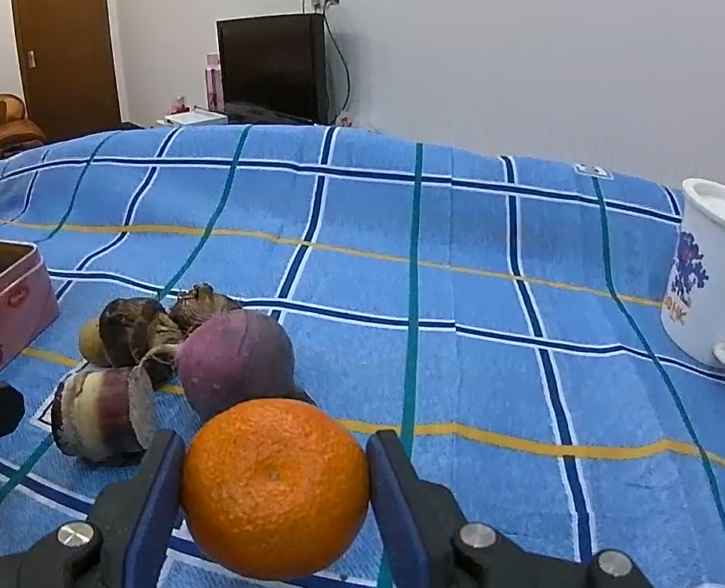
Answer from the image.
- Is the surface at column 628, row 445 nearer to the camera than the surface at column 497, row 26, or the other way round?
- the surface at column 628, row 445
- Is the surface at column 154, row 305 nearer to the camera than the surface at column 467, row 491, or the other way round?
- the surface at column 467, row 491
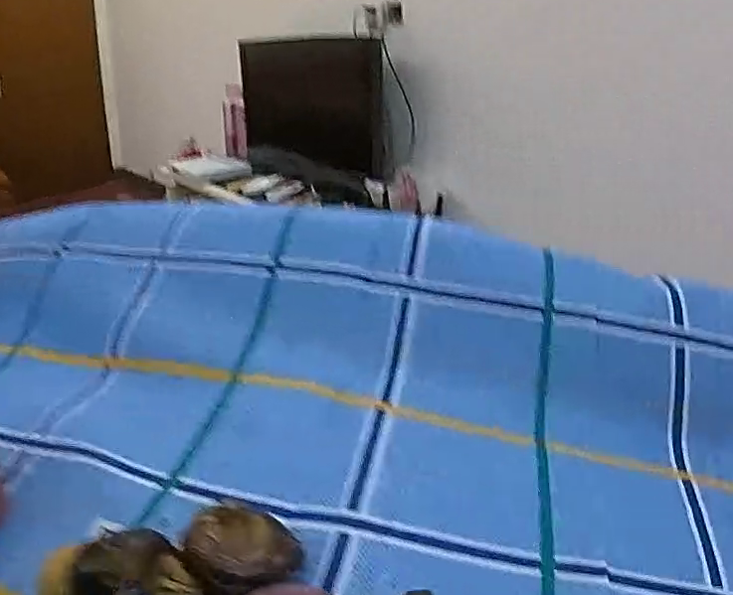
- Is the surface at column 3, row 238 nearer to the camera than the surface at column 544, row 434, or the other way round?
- the surface at column 544, row 434
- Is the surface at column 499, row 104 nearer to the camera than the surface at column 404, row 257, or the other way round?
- the surface at column 404, row 257
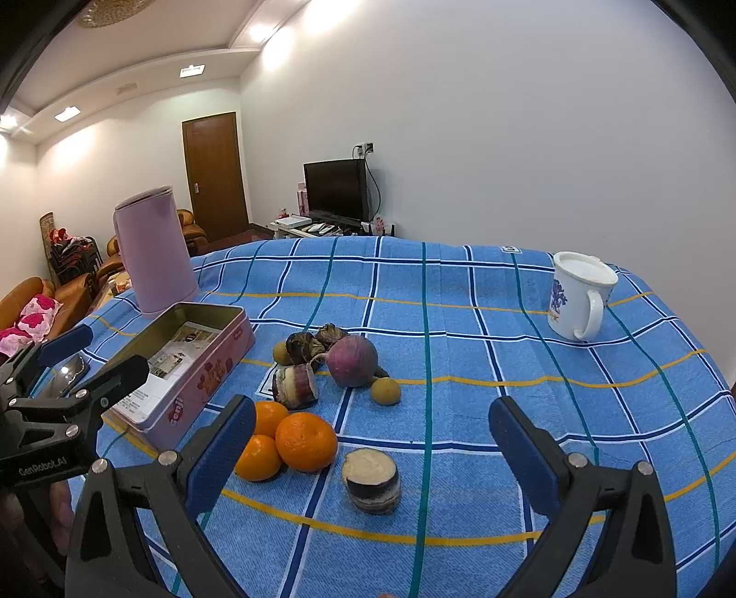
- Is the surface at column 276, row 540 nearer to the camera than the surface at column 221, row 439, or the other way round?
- the surface at column 221, row 439
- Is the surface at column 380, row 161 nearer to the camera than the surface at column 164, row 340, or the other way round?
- the surface at column 164, row 340
